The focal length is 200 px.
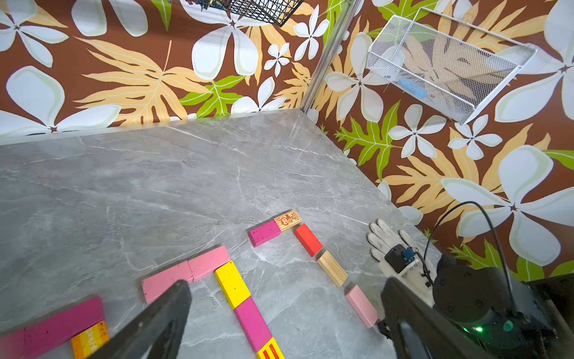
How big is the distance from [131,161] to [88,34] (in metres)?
0.205

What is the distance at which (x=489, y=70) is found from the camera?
449 mm

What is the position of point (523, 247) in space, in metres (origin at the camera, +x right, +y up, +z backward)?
(0.574, -0.158, -0.484)

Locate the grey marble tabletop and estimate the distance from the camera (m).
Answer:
(140, 187), 0.372 m

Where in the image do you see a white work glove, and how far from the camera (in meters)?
[385,239], 0.515 meters

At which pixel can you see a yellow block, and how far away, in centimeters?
(232, 284), 31.4 centimeters

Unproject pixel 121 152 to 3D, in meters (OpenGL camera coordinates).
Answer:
(-0.328, 0.047, -0.402)

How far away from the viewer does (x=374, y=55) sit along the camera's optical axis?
1.594 ft

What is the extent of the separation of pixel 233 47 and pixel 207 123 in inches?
7.53

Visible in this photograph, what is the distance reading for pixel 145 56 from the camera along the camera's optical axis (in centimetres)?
40.4

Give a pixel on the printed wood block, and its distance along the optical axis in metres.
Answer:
[288, 220], 0.430 metres

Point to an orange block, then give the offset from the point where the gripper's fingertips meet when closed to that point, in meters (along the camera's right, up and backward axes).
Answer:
(89, 340), offset (-0.221, -0.122, -0.131)

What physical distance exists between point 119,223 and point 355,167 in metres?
0.628

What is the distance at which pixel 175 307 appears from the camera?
84 mm

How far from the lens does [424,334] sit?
6.9 cm

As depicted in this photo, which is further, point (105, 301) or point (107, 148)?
point (107, 148)

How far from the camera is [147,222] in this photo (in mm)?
339

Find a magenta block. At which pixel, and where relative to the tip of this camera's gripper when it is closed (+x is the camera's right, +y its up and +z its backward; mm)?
(263, 233), offset (-42, -51, -293)

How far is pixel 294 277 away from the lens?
1.219 feet

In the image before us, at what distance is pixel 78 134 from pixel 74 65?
119 mm

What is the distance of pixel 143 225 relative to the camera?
0.333 metres

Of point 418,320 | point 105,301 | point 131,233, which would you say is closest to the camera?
point 418,320

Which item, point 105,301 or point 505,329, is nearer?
point 505,329
